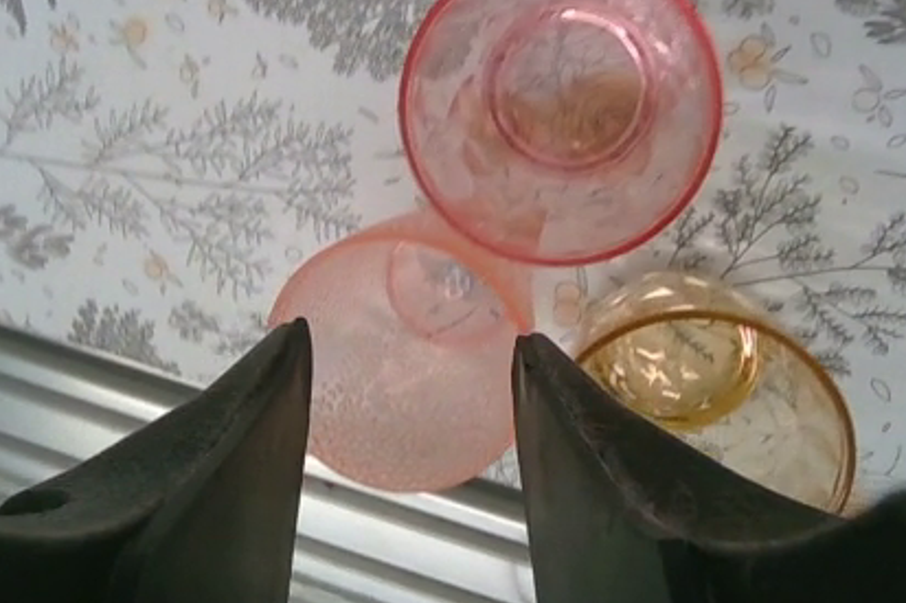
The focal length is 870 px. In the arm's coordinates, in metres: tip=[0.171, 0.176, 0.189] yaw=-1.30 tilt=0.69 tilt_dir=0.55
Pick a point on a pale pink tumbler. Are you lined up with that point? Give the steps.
Pale pink tumbler: pixel (374, 351)
Going straight down, the gripper lands at: (493, 236)
Error right in the picture ≈ -0.032 m
Error up in the picture ≈ -0.032 m
Picture right, in the arm's axes = (cos(yaw), sin(yaw)) = (cos(-1.30), sin(-1.30)) = (0.267, -0.964)
Picture up, in the arm's axes = (-sin(yaw), cos(yaw)) = (0.964, 0.267)
Move = error right * picture right + error up * picture up = -0.032 * (0.267, -0.964) + (-0.032) * (0.964, 0.267) = (-0.039, 0.022) m
Target = tip + move = (0.171, 0.176) + (-0.039, 0.022) = (0.132, 0.198) m
Length of the move = sqrt((-0.039)^2 + 0.022^2) = 0.045 m
Lined up (within 0.02 m)? 0.045 >= 0.02, so no
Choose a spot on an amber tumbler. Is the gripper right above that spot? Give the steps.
Amber tumbler: pixel (714, 387)
Going straight down, the gripper lands at: (493, 236)
Error right in the picture ≈ 0.070 m
Error up in the picture ≈ -0.071 m
Picture right, in the arm's axes = (cos(yaw), sin(yaw)) = (cos(-1.30), sin(-1.30)) = (0.267, -0.964)
Picture up, in the arm's axes = (-sin(yaw), cos(yaw)) = (0.964, 0.267)
Move = error right * picture right + error up * picture up = 0.070 * (0.267, -0.964) + (-0.071) * (0.964, 0.267) = (-0.050, -0.086) m
Target = tip + move = (0.171, 0.176) + (-0.050, -0.086) = (0.121, 0.090) m
Length of the move = sqrt((-0.050)^2 + (-0.086)^2) = 0.099 m
Lined up (within 0.02 m)? 0.099 >= 0.02, so no
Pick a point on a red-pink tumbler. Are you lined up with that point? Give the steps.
Red-pink tumbler: pixel (560, 108)
Going straight down, the gripper lands at: (493, 236)
Error right in the picture ≈ 0.010 m
Error up in the picture ≈ 0.030 m
Picture right, in the arm's axes = (cos(yaw), sin(yaw)) = (cos(-1.30), sin(-1.30)) = (0.267, -0.964)
Picture up, in the arm's axes = (-sin(yaw), cos(yaw)) = (0.964, 0.267)
Move = error right * picture right + error up * picture up = 0.010 * (0.267, -0.964) + 0.030 * (0.964, 0.267) = (0.032, -0.002) m
Target = tip + move = (0.171, 0.176) + (0.032, -0.002) = (0.203, 0.174) m
Length of the move = sqrt(0.032^2 + (-0.002)^2) = 0.032 m
Lined up (within 0.02 m)? 0.032 >= 0.02, so no
